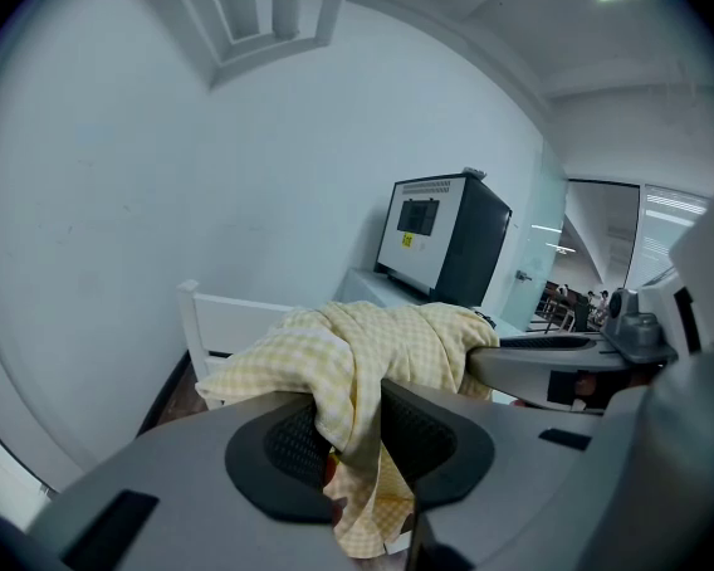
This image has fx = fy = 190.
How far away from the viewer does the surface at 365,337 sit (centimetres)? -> Maybe 10.3 centimetres.
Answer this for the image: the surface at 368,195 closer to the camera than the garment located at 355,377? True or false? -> False.
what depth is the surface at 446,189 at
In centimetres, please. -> Approximately 58.9 centimetres.
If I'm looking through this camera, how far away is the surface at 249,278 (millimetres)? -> The depth is 933 millimetres.
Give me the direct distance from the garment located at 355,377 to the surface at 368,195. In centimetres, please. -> roughly 103.0 centimetres
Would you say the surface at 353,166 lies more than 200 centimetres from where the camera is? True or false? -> False.
